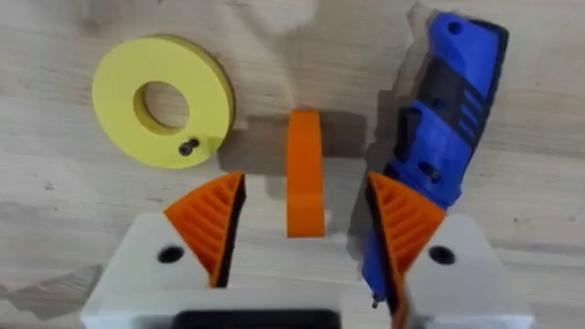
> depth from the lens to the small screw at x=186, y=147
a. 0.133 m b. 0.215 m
b
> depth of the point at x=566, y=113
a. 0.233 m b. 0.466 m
a
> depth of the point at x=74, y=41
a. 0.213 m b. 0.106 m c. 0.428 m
a
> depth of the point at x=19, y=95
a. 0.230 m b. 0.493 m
a
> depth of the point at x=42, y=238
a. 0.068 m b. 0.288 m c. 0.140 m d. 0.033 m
b
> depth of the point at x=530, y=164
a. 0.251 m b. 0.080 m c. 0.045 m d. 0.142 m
a
